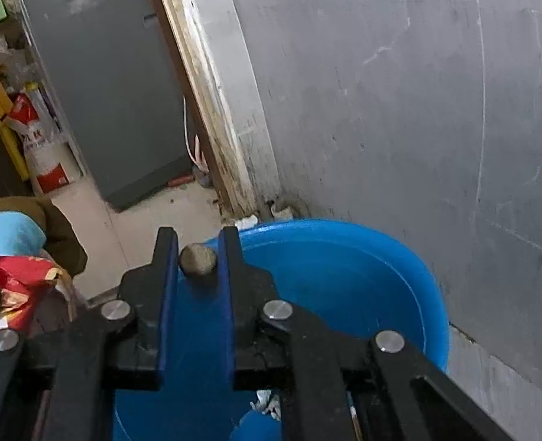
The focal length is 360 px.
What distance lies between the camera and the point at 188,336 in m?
0.357

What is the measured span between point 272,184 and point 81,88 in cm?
65.5

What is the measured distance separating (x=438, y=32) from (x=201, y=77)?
0.585 metres

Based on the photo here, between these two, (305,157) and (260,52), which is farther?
(305,157)

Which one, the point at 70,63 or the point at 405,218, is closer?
the point at 405,218

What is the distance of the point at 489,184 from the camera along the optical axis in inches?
17.31

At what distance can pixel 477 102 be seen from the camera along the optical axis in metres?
0.394

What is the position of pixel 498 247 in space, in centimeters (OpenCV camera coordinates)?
(34.6, 5.8, 47.1)

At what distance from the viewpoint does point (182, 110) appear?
117.9cm

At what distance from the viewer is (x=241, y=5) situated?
709mm

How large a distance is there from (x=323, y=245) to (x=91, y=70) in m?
0.968

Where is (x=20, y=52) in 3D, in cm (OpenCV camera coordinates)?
(-110.3, -72.3, 120.8)

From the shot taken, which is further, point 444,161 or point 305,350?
point 444,161

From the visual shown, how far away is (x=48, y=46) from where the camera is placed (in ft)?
2.727

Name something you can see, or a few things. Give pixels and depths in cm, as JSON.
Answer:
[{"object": "small brown stub", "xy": [197, 263], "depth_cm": 11.9}]

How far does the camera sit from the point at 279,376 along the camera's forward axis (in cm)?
7.3

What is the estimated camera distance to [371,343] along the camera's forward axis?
75 millimetres

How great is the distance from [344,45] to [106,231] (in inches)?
39.53
